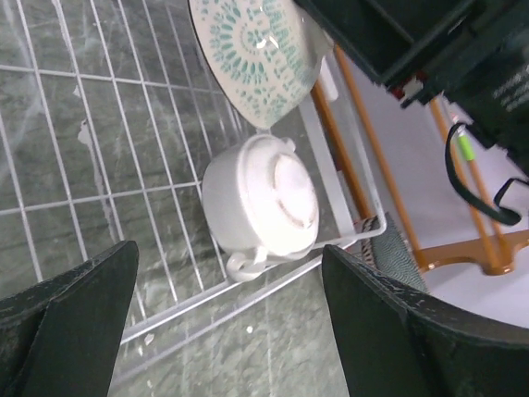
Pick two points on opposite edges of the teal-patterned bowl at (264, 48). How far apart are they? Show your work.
True span ≈ 6.0 cm
Edge pixels: (211, 68), (295, 5)
Apparent span = √((295 - 211)² + (68 - 5)²) = 105 px
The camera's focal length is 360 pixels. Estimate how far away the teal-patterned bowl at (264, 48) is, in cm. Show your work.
Depth = focal length × true span / apparent span = 360 × 6.0 / 105 = 20.6 cm
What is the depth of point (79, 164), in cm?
27.1
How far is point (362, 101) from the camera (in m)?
0.681
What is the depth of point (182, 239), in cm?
32.1
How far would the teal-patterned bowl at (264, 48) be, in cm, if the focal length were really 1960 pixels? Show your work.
Depth = focal length × true span / apparent span = 1960 × 6.0 / 105 = 112.0 cm
